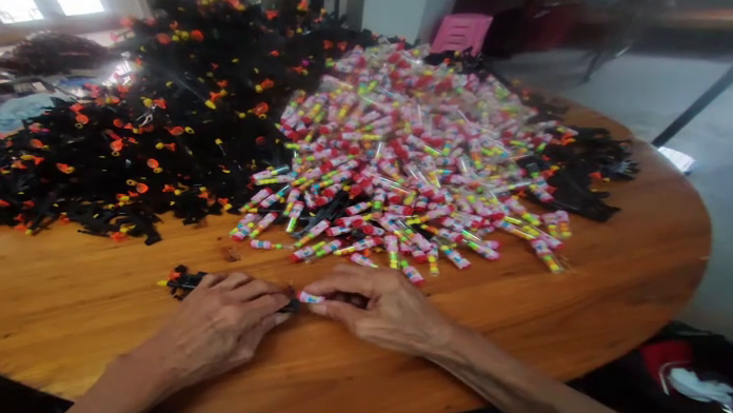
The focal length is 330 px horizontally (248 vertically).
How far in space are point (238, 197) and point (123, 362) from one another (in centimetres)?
29.7

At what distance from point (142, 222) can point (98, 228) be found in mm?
62

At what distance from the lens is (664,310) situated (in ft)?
1.248

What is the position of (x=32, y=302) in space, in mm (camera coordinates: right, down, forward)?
(-359, 135, 267)

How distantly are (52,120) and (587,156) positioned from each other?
87.6 centimetres

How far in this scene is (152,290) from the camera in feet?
0.978

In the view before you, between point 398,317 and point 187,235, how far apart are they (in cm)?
29.6

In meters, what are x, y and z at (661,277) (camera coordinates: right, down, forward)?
(0.293, 0.102, 0.418)

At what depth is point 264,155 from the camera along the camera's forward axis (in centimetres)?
44.0

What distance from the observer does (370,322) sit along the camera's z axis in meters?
0.250

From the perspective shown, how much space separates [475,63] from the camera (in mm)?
726

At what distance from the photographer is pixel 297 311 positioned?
11.57 inches

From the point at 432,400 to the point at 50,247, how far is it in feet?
1.579

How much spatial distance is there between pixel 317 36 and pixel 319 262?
19.80 inches

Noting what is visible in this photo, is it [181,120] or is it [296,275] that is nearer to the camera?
[296,275]

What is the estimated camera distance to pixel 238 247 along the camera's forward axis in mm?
377

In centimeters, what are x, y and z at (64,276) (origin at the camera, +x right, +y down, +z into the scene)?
(-34.9, 10.5, 30.1)

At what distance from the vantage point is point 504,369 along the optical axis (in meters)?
0.248

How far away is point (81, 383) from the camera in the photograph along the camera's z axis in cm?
21.2
